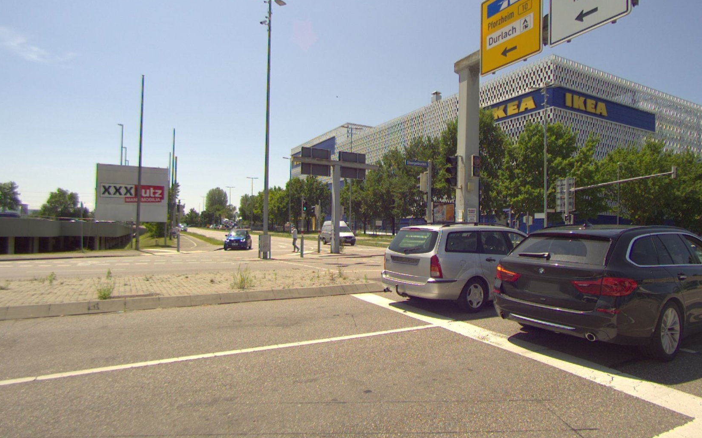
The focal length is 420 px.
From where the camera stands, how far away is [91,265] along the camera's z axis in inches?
632

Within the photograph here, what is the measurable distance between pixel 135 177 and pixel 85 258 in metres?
15.8

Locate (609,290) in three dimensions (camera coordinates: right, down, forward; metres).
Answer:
(2.56, 0.68, 4.08)

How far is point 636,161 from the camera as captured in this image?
167 ft

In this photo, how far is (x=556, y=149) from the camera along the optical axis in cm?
5222

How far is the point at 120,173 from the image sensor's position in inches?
1319

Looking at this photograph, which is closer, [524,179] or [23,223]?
[23,223]

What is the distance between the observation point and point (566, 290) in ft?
14.3

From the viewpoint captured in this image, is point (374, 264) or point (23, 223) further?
point (23, 223)

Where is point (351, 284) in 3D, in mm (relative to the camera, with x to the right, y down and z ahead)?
(23, 1344, 8999)

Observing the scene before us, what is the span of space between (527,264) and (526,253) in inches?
5.4

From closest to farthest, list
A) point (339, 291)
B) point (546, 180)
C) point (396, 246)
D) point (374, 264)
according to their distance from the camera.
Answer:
point (396, 246) → point (374, 264) → point (339, 291) → point (546, 180)

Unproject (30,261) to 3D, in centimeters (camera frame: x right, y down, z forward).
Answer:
(-1351, 175, 1826)

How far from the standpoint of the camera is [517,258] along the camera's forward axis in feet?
15.8

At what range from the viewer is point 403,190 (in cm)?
7138

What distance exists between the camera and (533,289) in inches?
182

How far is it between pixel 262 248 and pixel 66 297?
1645 cm

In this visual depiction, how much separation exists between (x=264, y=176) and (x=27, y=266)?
11024 mm

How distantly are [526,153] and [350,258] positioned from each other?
1518 inches

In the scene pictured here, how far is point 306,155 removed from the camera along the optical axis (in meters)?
27.5

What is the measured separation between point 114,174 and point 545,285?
3547 cm

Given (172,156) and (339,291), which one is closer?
(339,291)

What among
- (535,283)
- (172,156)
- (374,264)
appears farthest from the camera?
(172,156)
